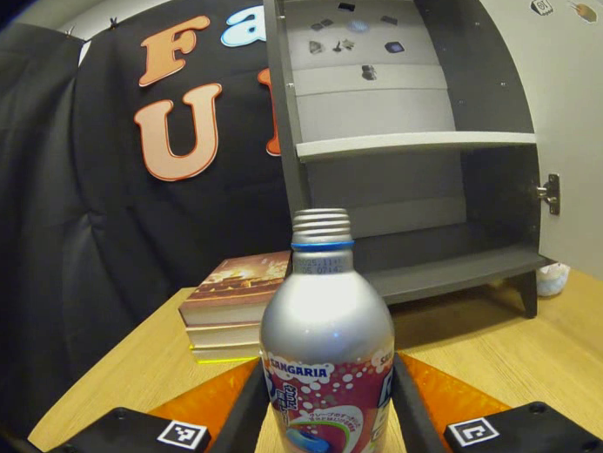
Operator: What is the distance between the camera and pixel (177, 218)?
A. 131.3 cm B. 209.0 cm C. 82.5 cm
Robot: C.
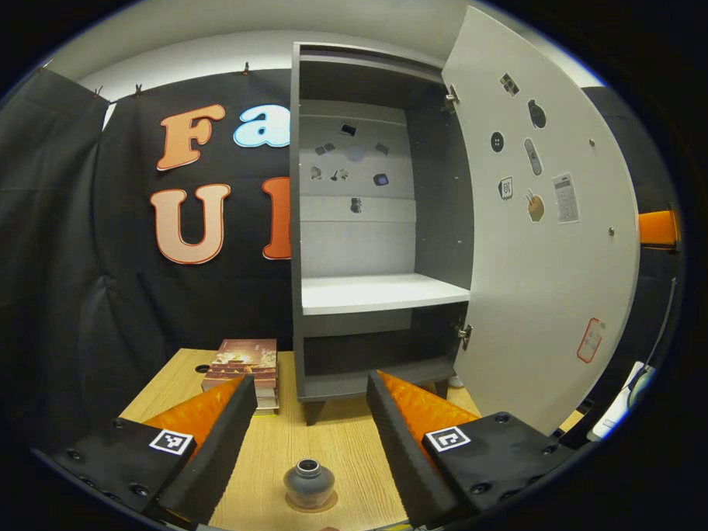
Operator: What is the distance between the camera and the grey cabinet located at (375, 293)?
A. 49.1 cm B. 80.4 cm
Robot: A.
